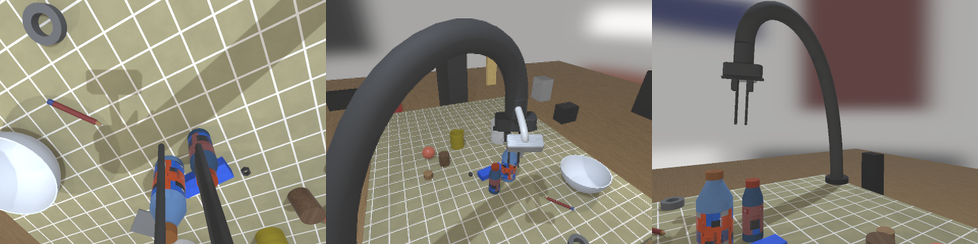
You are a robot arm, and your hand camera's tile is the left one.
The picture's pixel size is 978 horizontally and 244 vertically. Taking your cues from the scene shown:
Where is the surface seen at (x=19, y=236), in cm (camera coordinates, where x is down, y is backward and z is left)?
(89.9, -165.8, 112.6)

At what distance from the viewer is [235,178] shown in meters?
0.446

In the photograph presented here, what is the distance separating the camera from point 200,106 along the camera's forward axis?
1.241 ft

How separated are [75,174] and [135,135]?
171mm

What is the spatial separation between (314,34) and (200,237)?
0.491 meters

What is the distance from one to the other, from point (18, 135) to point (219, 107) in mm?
352

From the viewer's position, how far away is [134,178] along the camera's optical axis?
458 millimetres

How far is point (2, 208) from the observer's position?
0.420 meters

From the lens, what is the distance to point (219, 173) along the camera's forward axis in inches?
16.16

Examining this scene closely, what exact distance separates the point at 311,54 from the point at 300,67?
2.3 centimetres

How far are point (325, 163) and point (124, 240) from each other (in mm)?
494

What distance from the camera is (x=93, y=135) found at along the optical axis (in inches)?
16.37

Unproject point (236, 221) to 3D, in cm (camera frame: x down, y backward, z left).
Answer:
(23.5, -50.1, -17.3)

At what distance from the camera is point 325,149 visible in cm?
40.4

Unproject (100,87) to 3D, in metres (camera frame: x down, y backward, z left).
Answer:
(-0.059, -0.372, 0.109)

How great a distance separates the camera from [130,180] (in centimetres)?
46.2

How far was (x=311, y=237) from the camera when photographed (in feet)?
1.680

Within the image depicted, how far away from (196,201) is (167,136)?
177 millimetres
